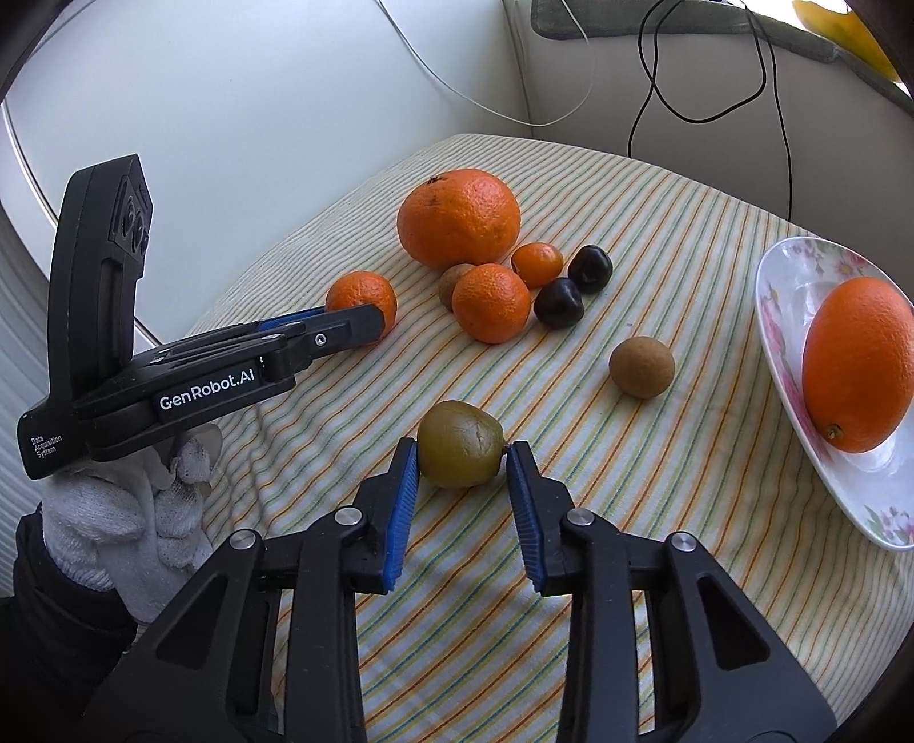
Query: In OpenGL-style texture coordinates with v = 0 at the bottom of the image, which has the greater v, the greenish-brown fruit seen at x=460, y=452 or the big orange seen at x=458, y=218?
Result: the big orange
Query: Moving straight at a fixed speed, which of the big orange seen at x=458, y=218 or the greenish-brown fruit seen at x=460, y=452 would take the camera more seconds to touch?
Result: the big orange
